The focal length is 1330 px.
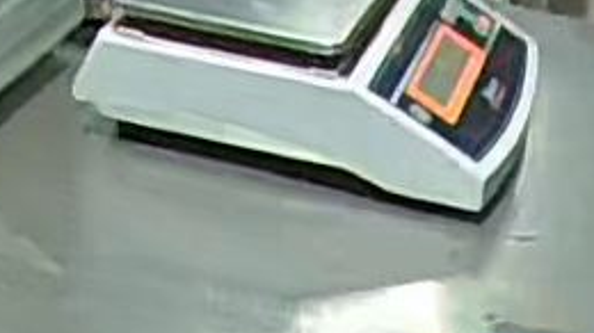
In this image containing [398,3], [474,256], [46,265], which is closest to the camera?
[46,265]

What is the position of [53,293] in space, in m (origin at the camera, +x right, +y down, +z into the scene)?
(-0.121, 0.063, 0.662)

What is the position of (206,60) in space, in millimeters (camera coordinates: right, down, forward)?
(-50, -59, 746)

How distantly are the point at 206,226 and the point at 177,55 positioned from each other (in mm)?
102

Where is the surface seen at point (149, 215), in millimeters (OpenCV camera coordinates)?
(-80, 27, 728)

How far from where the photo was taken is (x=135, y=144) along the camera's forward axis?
0.801m

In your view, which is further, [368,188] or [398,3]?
[398,3]

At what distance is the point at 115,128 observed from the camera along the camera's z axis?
2.606ft

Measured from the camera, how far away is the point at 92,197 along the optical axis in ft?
2.404

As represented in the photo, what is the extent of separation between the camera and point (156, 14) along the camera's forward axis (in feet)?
2.433

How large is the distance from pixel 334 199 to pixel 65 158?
0.150m

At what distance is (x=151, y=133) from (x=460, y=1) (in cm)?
22.4

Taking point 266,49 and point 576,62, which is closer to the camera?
point 266,49

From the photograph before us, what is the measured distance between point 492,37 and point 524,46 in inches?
1.18

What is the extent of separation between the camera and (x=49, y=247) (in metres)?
0.692

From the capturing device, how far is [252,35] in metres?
0.728

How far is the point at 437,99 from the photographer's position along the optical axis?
2.513ft

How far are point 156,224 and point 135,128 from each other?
0.300 ft

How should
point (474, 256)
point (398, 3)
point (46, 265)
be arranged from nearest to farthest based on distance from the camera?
point (46, 265)
point (474, 256)
point (398, 3)

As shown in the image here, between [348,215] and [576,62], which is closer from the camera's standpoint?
[348,215]

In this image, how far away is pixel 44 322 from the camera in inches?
25.45

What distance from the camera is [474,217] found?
75.3 cm

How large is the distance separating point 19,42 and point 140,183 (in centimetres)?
10.1
